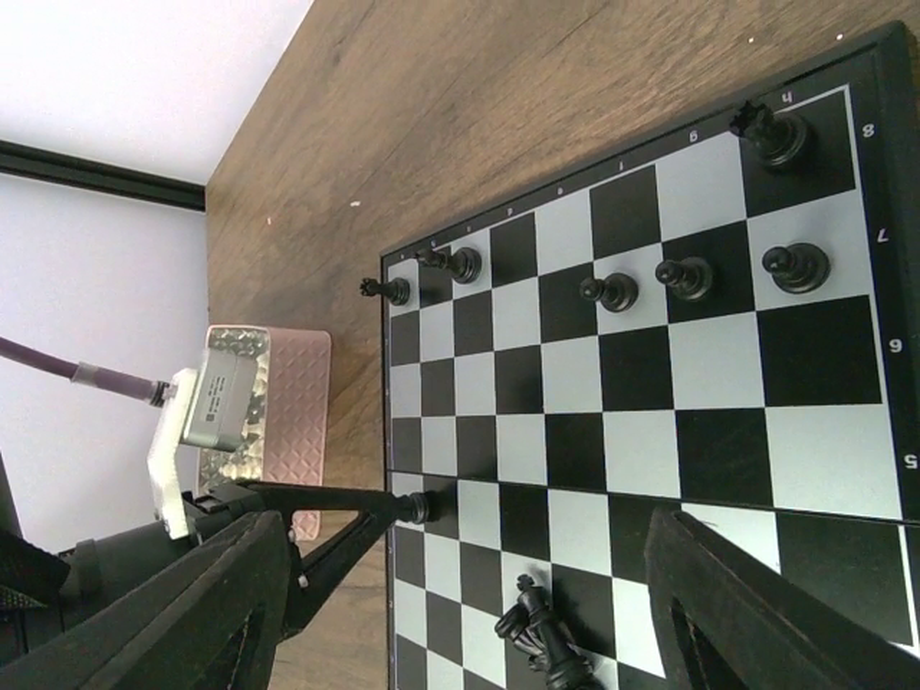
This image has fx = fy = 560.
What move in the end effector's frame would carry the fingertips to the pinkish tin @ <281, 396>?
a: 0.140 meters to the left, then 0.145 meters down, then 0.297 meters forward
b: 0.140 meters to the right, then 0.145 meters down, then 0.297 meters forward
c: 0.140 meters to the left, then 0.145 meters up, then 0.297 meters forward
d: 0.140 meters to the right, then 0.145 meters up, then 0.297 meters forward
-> a
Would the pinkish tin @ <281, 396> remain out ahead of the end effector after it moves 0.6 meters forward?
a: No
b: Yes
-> a
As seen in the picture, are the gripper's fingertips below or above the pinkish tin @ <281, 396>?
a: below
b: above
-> a
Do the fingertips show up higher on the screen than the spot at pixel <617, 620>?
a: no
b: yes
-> b
